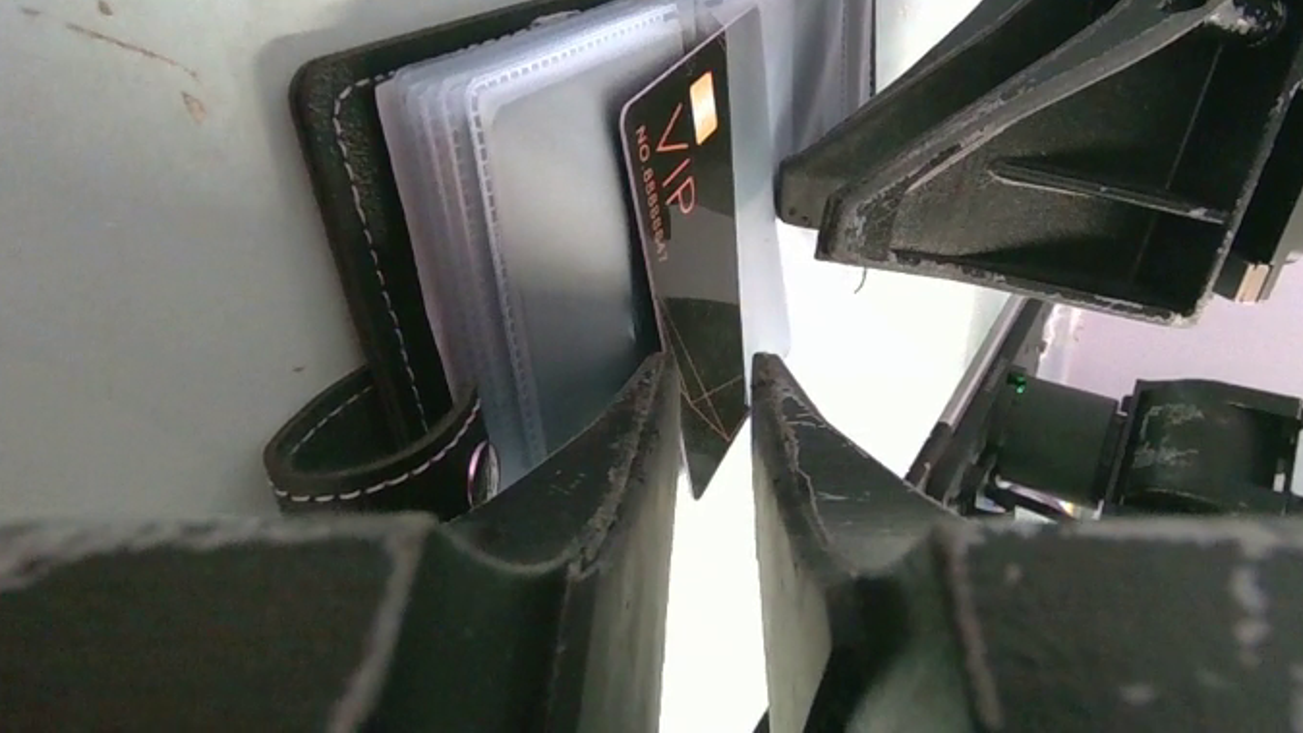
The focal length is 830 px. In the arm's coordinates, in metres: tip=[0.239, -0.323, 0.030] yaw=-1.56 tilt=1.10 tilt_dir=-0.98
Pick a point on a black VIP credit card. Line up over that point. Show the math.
Black VIP credit card: pixel (687, 175)
Where the gripper would land: (608, 342)
Gap right in the picture ≈ 0.009 m
Gap up in the picture ≈ 0.033 m
Picture right, in the arm's axes = (cos(yaw), sin(yaw)) = (cos(-1.56), sin(-1.56)) = (0.011, -1.000)
Picture up, in the arm's axes = (-sin(yaw), cos(yaw)) = (1.000, 0.011)
Move = gap right · picture right + gap up · picture up = 0.009 · (0.011, -1.000) + 0.033 · (1.000, 0.011) = (0.033, -0.009) m
Goal = tip + move = (0.239, -0.323) + (0.033, -0.009) = (0.272, -0.332) m
Length of the move = √(0.033² + (-0.009)²) = 0.034 m
Already lined up (within 0.02 m)? 0.034 ≥ 0.02, so no
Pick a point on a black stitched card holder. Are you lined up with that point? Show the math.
Black stitched card holder: pixel (339, 175)
Where the gripper would land: (608, 342)
Gap right in the picture ≈ -0.053 m
Gap up in the picture ≈ 0.046 m
Picture right, in the arm's axes = (cos(yaw), sin(yaw)) = (cos(-1.56), sin(-1.56)) = (0.011, -1.000)
Picture up, in the arm's axes = (-sin(yaw), cos(yaw)) = (1.000, 0.011)
Move = gap right · picture right + gap up · picture up = -0.053 · (0.011, -1.000) + 0.046 · (1.000, 0.011) = (0.045, 0.054) m
Goal = tip + move = (0.239, -0.323) + (0.045, 0.054) = (0.284, -0.269) m
Length of the move = √(0.045² + 0.054²) = 0.070 m
Lined up (within 0.02 m)? 0.070 ≥ 0.02, so no
